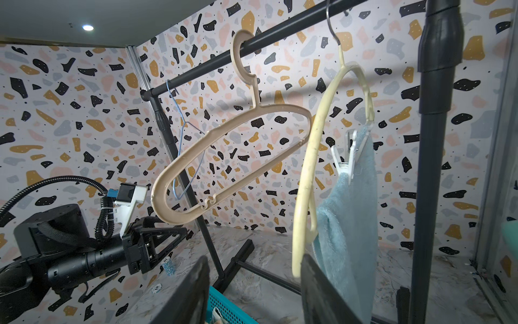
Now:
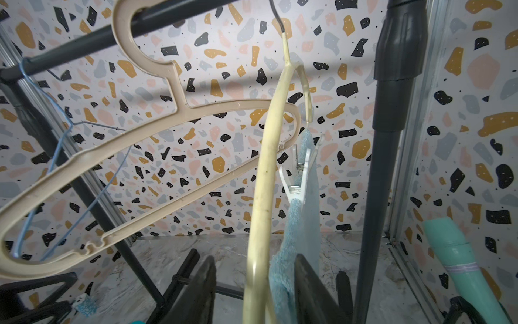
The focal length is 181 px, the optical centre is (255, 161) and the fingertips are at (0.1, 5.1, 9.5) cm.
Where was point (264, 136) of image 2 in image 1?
[317, 113]
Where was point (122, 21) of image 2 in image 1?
[236, 47]
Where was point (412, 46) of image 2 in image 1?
[448, 41]
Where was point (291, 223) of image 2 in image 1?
[338, 186]
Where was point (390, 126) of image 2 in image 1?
[435, 109]
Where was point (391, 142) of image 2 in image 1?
[437, 123]
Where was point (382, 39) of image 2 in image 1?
[422, 40]
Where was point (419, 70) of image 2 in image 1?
[457, 60]
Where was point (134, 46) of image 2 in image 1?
[240, 63]
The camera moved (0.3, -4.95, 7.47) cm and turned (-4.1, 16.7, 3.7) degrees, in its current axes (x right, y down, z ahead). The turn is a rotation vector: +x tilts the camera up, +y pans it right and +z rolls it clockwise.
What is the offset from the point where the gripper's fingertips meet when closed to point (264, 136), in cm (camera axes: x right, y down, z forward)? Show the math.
Same point in image 1: (317, 113)
Lens distortion: small, but non-square pixels can throw off triangulation
Depth ≈ 10.6 cm
Right of the camera = (x - centre x) × depth / focal length = (264 - 255) × 10.6 / 181 = 0.5 cm
Down from the camera = (y - centre y) × depth / focal length = (136 - 161) × 10.6 / 181 = -1.5 cm
Offset = (right, down, depth) - fingertips = (0.5, -1.5, 10.6) - (0.1, 5.1, 9.5) = (0.4, -6.6, 1.1) cm
Between the fingers? no
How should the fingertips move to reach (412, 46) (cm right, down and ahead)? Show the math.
Same point in image 1: (448, 41)
Lens distortion: small
Corrected for the turn = (448, 41) rotated by (4.1, -16.7, -3.7) degrees = (359, 41)
Disparity in x = 359 - 412 = -53 px
Pixels from centre = 359 - 255 = 104 px
Depth = (focal length × move right - pixels from centre × move ahead) / disparity = (181 × 0.3 - 104 × 7.47) / (-53) = (54.3 - 776.88) / (-53) = -722.58 / (-53) = 13.6 cm
Right of the camera ≈ 11.9 cm
Down from the camera ≈ -8.1 cm
Offset = (right, down, depth) - fingertips = (11.9, -8.1, 13.6) - (0.1, 5.1, 9.5) = (11.8, -13.2, 4.1) cm
Between the fingers? no
